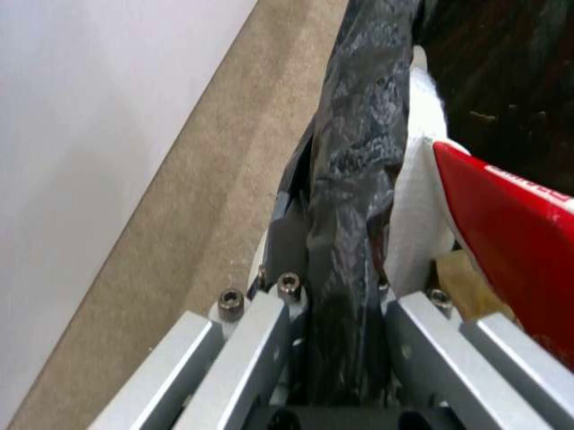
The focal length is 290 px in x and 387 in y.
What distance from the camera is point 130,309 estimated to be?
0.476 m

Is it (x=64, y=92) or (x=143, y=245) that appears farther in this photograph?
(x=143, y=245)

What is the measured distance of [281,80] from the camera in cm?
71.9

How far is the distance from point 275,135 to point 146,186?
0.905 feet

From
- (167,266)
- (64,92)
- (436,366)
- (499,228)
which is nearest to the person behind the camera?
(436,366)

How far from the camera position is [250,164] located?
615mm

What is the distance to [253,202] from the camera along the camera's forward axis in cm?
58.7

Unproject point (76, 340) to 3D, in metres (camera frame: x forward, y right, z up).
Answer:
(0.447, -0.324, -0.145)

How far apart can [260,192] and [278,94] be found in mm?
210

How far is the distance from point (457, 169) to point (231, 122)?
564 millimetres

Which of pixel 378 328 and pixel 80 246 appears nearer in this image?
pixel 378 328

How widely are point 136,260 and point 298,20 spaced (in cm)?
63.9

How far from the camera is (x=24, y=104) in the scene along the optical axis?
0.948 feet

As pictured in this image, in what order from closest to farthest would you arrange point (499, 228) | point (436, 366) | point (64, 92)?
point (436, 366) → point (499, 228) → point (64, 92)

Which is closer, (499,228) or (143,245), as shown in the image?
(499,228)

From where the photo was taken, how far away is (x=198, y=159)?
1.948 ft

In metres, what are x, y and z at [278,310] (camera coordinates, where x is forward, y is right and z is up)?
(0.085, -0.002, -0.021)

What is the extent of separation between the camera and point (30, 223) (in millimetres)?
342

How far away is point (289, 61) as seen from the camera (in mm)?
749

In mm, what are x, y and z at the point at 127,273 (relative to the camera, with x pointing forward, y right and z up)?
(492, -270, -75)

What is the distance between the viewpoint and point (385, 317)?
94 mm

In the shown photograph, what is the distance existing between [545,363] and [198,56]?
0.627 m

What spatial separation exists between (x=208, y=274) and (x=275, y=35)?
0.518m
